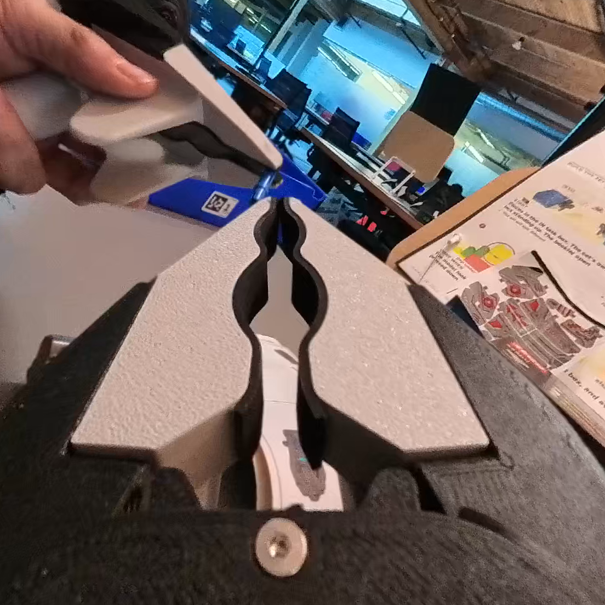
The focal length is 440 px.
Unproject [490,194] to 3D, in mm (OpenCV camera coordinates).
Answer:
(217, -135, 511)

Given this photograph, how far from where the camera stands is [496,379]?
0.258 feet

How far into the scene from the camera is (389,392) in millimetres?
76

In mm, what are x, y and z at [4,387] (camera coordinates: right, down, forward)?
(-144, 37, 213)

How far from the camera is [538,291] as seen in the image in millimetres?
437

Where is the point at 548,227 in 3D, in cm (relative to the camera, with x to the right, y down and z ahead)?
(25.5, -8.7, 46.9)

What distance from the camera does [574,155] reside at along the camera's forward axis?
499 millimetres

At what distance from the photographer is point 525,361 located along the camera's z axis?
41.2 centimetres

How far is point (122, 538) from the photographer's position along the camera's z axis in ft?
0.177

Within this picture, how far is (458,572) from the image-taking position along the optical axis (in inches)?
2.12

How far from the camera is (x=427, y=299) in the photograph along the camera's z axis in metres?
0.093

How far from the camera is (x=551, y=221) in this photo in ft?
1.549
